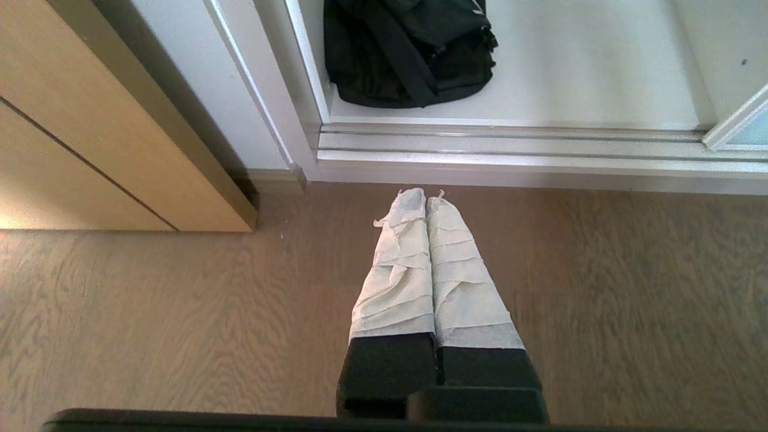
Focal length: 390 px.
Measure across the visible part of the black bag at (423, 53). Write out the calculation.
Physical size ≈ 33.8 cm
Endpoints: (325, 53), (490, 53)
Size in pixels = 490 - 325 = 165 px
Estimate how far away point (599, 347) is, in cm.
67.3
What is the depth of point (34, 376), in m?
0.692
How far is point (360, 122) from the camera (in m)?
0.804
